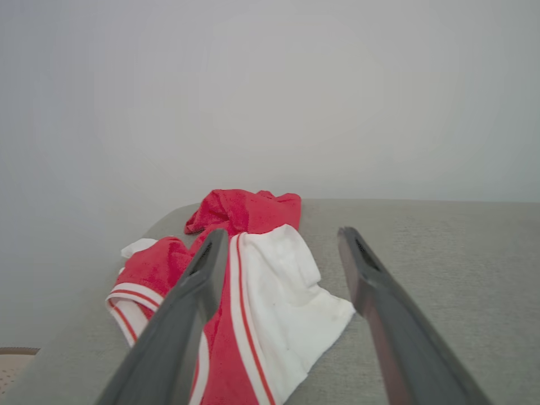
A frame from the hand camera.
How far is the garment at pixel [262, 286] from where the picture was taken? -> Roughly 26.1 cm.
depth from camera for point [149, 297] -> Approximately 28.7 cm.
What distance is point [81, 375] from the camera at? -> 25.4 cm or so.
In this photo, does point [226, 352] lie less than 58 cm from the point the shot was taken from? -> yes
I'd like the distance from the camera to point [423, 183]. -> I'd estimate 56.3 cm.
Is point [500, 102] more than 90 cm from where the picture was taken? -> no
